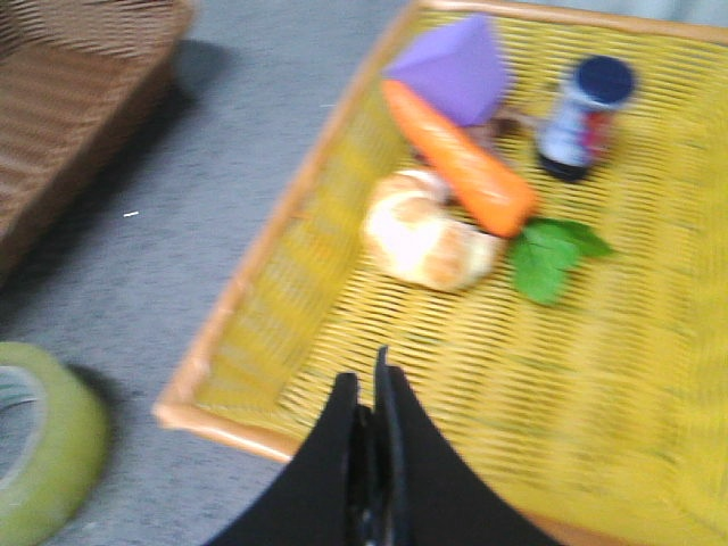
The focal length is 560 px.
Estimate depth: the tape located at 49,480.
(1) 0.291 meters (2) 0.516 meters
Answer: (1)
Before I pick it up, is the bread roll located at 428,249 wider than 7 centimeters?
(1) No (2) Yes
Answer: (1)
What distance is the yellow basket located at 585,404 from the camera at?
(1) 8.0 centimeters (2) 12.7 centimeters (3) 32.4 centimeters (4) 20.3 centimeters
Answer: (3)
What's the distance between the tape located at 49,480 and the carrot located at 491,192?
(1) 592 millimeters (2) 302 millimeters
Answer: (2)
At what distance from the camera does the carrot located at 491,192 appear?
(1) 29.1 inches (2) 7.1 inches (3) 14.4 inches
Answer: (3)
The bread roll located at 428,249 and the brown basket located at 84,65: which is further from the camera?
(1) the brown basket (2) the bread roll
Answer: (1)
